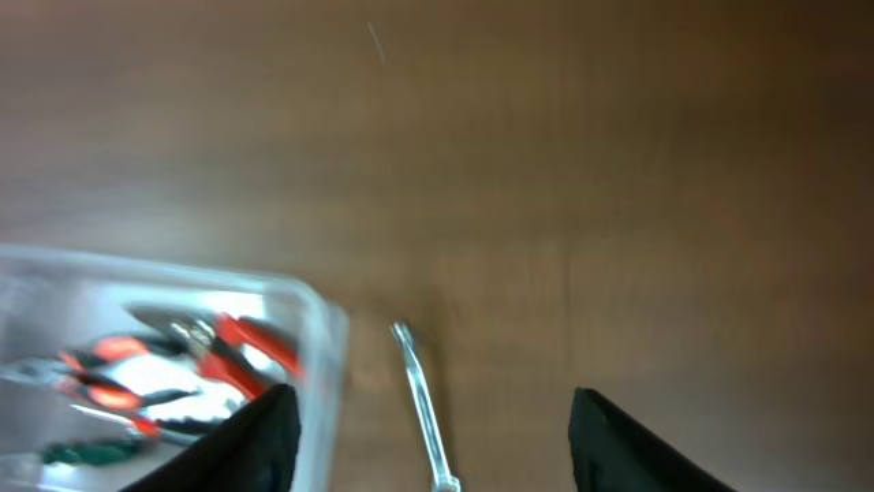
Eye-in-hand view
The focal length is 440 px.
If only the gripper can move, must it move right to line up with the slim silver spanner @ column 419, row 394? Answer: no
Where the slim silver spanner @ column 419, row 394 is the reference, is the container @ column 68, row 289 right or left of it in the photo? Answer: left
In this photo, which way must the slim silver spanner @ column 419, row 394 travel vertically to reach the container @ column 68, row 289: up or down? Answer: up
